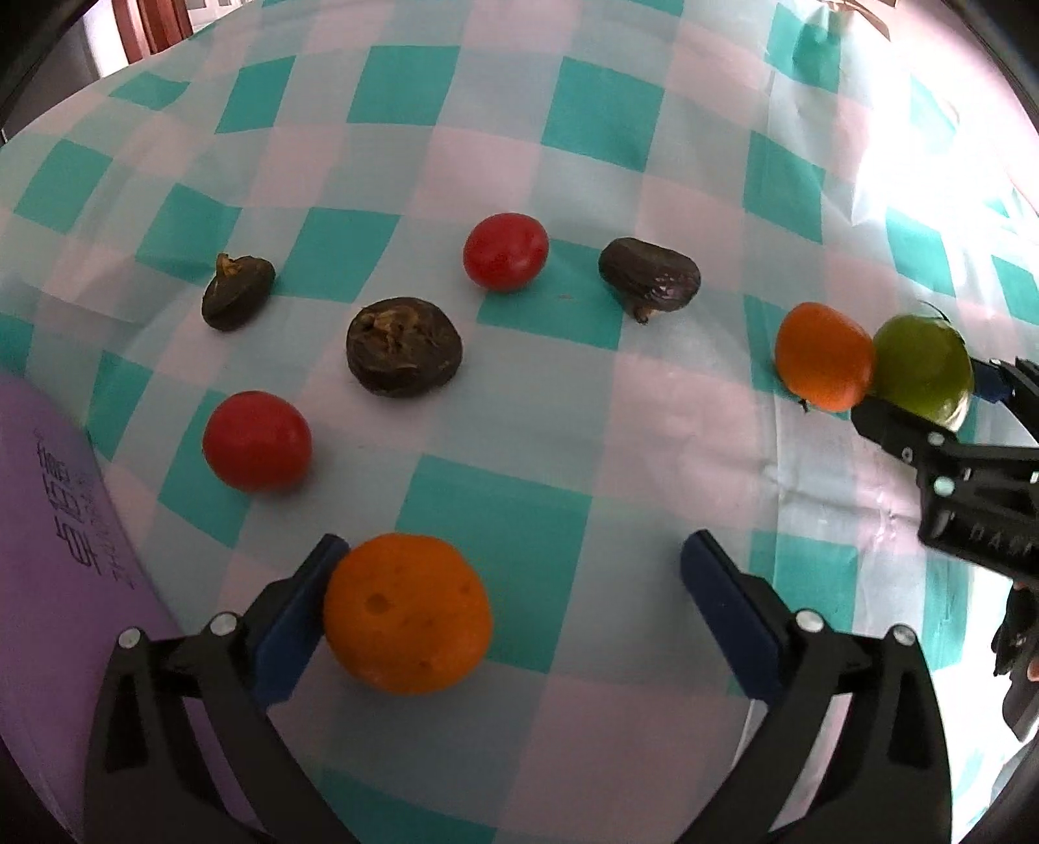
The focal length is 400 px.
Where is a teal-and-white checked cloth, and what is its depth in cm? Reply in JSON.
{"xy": [584, 117], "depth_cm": 13.9}
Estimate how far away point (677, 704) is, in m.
0.075
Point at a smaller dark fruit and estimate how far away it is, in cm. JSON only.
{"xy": [236, 293], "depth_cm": 12.9}
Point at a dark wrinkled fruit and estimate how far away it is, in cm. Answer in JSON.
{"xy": [404, 355], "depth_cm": 10.3}
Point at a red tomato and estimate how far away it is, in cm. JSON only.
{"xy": [257, 440], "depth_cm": 8.9}
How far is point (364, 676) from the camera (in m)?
0.065
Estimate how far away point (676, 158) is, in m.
0.140
